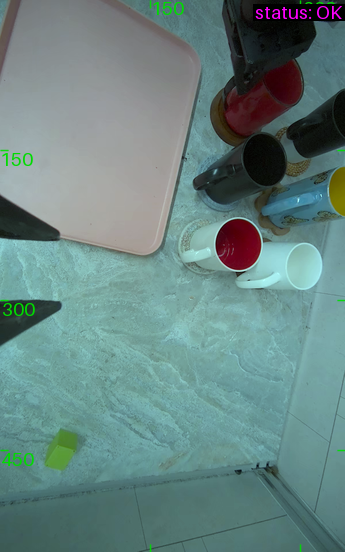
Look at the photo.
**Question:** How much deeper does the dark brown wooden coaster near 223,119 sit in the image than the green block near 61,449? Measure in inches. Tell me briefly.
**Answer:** 3.2 inches.

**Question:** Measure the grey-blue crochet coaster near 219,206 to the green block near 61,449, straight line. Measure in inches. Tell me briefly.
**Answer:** Just about 18.4 inches.

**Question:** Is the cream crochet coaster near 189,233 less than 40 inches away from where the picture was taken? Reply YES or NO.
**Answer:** YES

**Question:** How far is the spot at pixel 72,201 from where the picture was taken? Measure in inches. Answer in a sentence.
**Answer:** I'd estimate 11.9 inches.

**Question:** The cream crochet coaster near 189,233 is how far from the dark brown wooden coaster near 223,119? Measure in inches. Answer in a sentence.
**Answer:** The distance is about 8.7 inches.

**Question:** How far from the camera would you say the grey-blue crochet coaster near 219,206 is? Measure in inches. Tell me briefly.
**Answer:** 15.0 inches or so.

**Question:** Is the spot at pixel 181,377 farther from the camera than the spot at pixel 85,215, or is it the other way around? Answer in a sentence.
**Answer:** The spot at pixel 181,377 is more distant.

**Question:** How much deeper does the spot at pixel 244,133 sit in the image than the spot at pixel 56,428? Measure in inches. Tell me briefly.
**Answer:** by 2.5 inches

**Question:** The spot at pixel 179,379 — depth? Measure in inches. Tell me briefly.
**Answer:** 14.7 inches or so.

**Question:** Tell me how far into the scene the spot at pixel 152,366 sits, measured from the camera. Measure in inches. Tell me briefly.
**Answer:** 14.0 inches, roughly.

